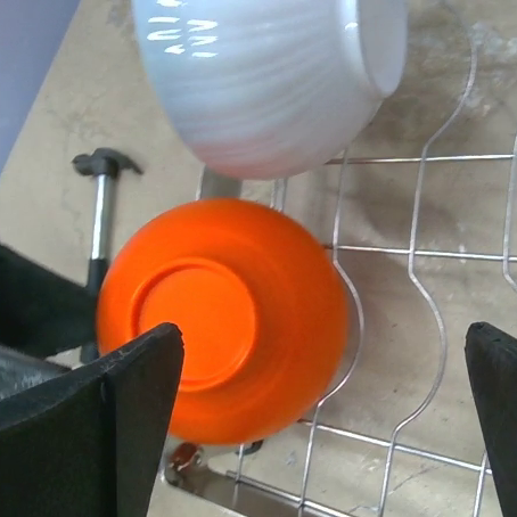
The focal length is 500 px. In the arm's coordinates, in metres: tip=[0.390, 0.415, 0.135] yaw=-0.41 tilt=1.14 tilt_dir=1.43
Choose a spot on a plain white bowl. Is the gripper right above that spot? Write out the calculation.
Plain white bowl: pixel (275, 73)
Going straight down, the gripper lands at: (442, 346)
Offset right in the picture ~ -0.012 m
Offset up in the picture ~ 0.083 m
Picture right, in the arm's axes = (cos(yaw), sin(yaw)) = (cos(-0.41), sin(-0.41)) = (0.917, -0.399)
Picture up, in the arm's axes = (-sin(yaw), cos(yaw)) = (0.399, 0.917)
Move = offset right * picture right + offset up * picture up = -0.012 * (0.917, -0.399) + 0.083 * (0.399, 0.917) = (0.022, 0.081) m
Goal = tip + move = (0.390, 0.415) + (0.022, 0.081) = (0.412, 0.496) m
Length of the move = sqrt(0.022**2 + 0.081**2) = 0.084 m
Lined up (within 0.02 m)? 0.084 >= 0.02, so no
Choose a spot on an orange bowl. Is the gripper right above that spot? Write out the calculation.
Orange bowl: pixel (224, 272)
Going straight down, the gripper lands at: (442, 346)
Offset right in the picture ~ -0.044 m
Offset up in the picture ~ 0.022 m
Picture right, in the arm's axes = (cos(yaw), sin(yaw)) = (cos(-0.41), sin(-0.41)) = (0.917, -0.399)
Picture up, in the arm's axes = (-sin(yaw), cos(yaw)) = (0.399, 0.917)
Move = offset right * picture right + offset up * picture up = -0.044 * (0.917, -0.399) + 0.022 * (0.399, 0.917) = (-0.032, 0.038) m
Goal = tip + move = (0.390, 0.415) + (-0.032, 0.038) = (0.358, 0.453) m
Length of the move = sqrt((-0.032)**2 + 0.038**2) = 0.050 m
Lined up (within 0.02 m)? 0.050 >= 0.02, so no
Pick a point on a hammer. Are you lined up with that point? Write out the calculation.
Hammer: pixel (104, 164)
Going straight down, the gripper lands at: (442, 346)
Offset right in the picture ~ -0.250 m
Offset up in the picture ~ 0.141 m
Picture right, in the arm's axes = (cos(yaw), sin(yaw)) = (cos(-0.41), sin(-0.41)) = (0.917, -0.399)
Picture up, in the arm's axes = (-sin(yaw), cos(yaw)) = (0.399, 0.917)
Move = offset right * picture right + offset up * picture up = -0.250 * (0.917, -0.399) + 0.141 * (0.399, 0.917) = (-0.173, 0.229) m
Goal = tip + move = (0.390, 0.415) + (-0.173, 0.229) = (0.217, 0.644) m
Length of the move = sqrt((-0.173)**2 + 0.229**2) = 0.287 m
Lined up (within 0.02 m)? 0.287 >= 0.02, so no
